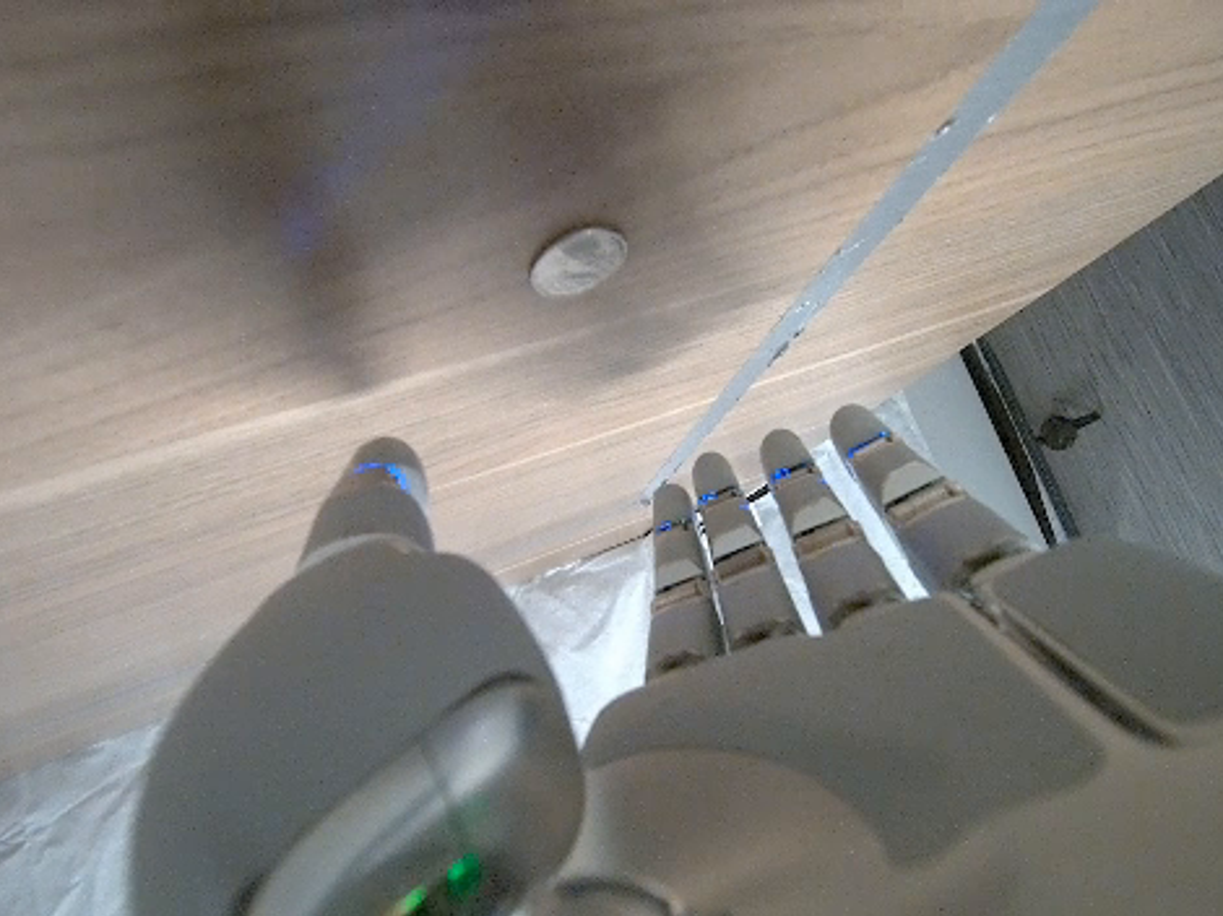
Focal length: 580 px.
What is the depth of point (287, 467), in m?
0.18
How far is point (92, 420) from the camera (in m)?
0.12
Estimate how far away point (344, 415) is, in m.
0.16
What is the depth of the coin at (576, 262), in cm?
13.1
